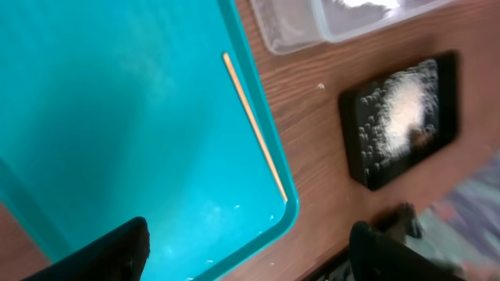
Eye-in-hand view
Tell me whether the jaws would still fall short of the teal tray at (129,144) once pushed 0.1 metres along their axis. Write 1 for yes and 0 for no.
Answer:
1
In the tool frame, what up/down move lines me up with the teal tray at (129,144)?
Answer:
down by 0.061 metres
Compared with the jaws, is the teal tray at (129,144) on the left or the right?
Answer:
left
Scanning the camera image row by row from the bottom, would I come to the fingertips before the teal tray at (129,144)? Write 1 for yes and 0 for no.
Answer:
1
